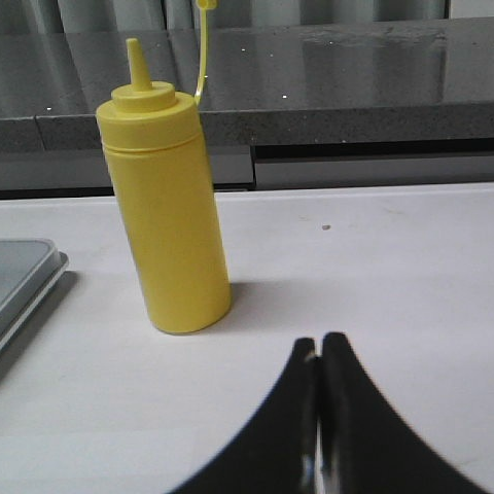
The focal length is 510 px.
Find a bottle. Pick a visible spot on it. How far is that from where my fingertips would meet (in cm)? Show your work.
Where the fingertips would meet: pixel (332, 374), depth ≈ 11.7 cm
Bottle: pixel (150, 128), depth ≈ 29.8 cm
Forward = object depth - fingertip depth = 29.8 - 11.7 = 18.1 cm
Right of the fingertips ≈ -10.2 cm
Down from the fingertips ≈ -9.4 cm
Straight-line distance = √(forward² + right² + down²) = √(18.1² + (-10.2)² + (-9.4)²) = 22.8 cm
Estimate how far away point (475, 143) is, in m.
0.586
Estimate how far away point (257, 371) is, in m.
0.342
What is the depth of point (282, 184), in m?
0.598
